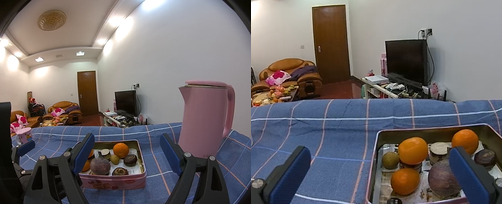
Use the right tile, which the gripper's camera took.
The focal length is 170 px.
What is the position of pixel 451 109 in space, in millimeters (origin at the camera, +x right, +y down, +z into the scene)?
(147, 16, 309)

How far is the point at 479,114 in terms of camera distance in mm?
290

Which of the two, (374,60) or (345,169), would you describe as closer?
(345,169)

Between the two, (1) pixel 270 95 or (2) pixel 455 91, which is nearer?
(2) pixel 455 91

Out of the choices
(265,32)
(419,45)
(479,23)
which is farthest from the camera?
(265,32)

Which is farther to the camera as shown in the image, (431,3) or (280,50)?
(280,50)

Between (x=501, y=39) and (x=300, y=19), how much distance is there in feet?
13.962

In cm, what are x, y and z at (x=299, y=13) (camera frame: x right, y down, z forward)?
(-196.8, -224.1, 354.4)

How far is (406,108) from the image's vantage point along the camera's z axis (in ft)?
1.076

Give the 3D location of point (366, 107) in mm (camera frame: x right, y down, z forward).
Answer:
(-19, 10, 345)

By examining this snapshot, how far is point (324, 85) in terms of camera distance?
4196 millimetres

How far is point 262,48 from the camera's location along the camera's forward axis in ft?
11.044

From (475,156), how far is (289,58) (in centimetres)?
439.6

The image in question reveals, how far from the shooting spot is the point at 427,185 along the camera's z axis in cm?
20.5

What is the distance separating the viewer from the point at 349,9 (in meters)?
4.003

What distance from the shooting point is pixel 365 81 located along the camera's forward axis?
7.480 ft

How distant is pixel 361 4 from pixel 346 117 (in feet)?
11.410

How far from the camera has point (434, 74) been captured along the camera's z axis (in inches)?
63.58

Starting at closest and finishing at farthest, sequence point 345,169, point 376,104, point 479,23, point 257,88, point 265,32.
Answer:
1. point 345,169
2. point 376,104
3. point 479,23
4. point 257,88
5. point 265,32

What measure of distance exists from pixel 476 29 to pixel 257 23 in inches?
179.72

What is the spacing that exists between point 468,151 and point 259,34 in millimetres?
4667

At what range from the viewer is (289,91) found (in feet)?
6.534

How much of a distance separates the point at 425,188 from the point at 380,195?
6.2 centimetres
